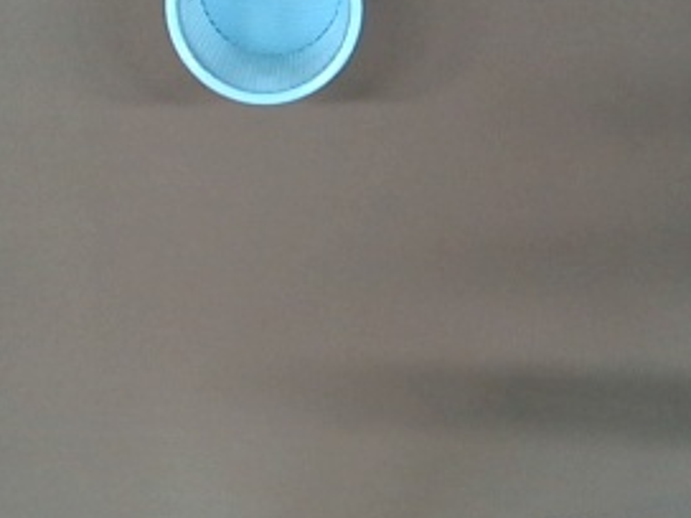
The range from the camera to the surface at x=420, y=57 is 21.6 in.
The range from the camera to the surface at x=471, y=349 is 24.5 in.
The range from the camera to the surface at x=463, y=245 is 23.4 in.
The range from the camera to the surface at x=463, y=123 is 22.2 in.
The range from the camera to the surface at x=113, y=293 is 23.5 in.
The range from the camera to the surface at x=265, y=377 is 24.6 in.
